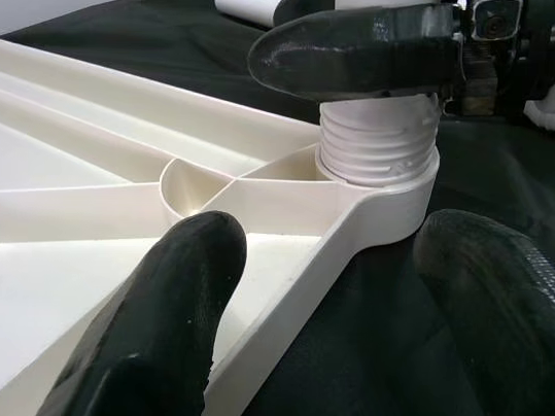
**The spot at x=369, y=325 or the spot at x=10, y=151, which one's closer? Reply in plain English.**
The spot at x=369, y=325 is closest.

**What depth does the camera see the spot at x=432, y=282 at? Reply in plain English.**
4 inches or so.

**Tell me the distance from the viewpoint to the spot at x=339, y=257. Reply in plain English.**
The spot at x=339, y=257 sits about 6 inches away.

**Estimate how far the spot at x=346, y=314 lies from the spot at x=432, y=282 in the physical scene. Reply in plain English.**
Close to 2 inches.

**Has the spot at x=346, y=314 got more than 3 inches of space between it and the camera? Answer yes or no.**
yes

**I want to know how far the spot at x=431, y=10 is from the camera. Reply in plain English.**
Roughly 4 inches from the viewpoint.

**Need depth of the spot at x=431, y=178 from the camera. Reply in plain English.**
The camera is 6 inches from the spot at x=431, y=178.

**Using depth, how far is the spot at x=10, y=151 from the spot at x=339, y=257? Reply in plain English.**
About 8 inches, straight-line.

